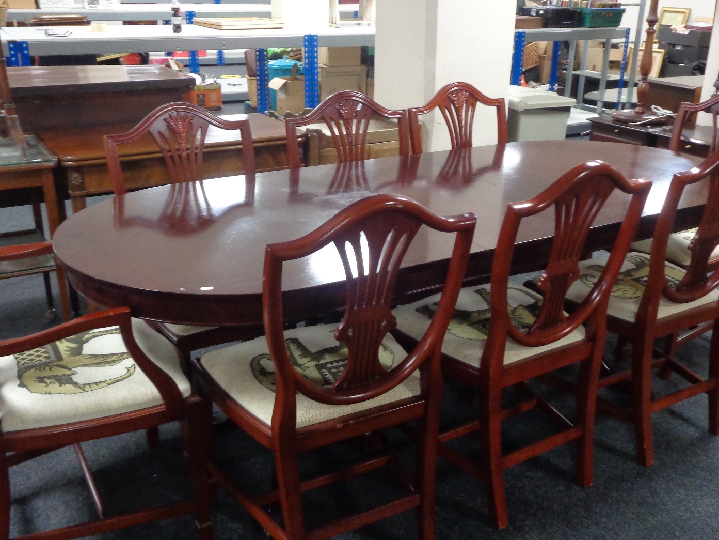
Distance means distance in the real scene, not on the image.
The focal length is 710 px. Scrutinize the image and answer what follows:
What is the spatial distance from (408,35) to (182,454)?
245cm

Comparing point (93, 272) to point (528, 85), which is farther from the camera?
point (528, 85)

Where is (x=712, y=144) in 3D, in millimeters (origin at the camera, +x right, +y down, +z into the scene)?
(1407, -498, 2798)

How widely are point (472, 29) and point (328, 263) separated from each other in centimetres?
238

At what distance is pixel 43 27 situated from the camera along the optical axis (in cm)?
469

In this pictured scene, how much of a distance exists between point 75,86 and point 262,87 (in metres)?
2.89

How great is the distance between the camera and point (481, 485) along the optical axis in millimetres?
2048

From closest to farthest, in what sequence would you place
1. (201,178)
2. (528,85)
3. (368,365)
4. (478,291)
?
(368,365), (478,291), (201,178), (528,85)

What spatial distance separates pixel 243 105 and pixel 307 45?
2.82 metres

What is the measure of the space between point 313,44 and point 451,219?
11.6 feet

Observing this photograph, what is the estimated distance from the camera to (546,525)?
6.21 ft

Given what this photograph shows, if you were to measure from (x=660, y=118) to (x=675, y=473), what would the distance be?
2695 millimetres

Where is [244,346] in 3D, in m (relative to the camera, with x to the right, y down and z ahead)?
(-0.29, 0.19, 1.79)

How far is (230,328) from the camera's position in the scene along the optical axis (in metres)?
2.13

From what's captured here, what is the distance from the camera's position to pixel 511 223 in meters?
1.52

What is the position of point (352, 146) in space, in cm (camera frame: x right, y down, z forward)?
(-2, -47, 274)

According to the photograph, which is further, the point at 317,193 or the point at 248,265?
the point at 317,193

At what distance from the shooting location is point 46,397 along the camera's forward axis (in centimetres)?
159

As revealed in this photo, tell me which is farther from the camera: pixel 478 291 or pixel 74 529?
pixel 478 291

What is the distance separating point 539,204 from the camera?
1.51m

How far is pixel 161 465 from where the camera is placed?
214cm

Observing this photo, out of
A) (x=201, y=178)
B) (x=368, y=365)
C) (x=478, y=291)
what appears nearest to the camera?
(x=368, y=365)

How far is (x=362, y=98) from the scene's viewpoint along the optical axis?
2671 millimetres
